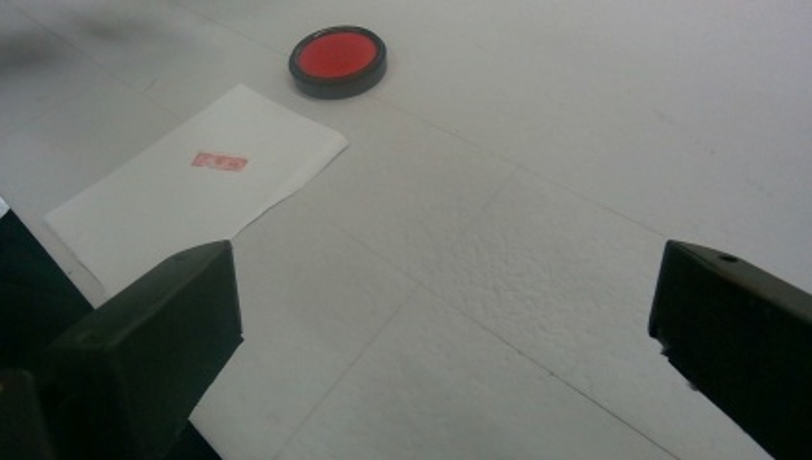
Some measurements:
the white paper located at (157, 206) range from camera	240 millimeters
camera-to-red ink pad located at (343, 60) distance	286 millimeters
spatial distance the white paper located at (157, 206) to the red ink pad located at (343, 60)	151 millimeters
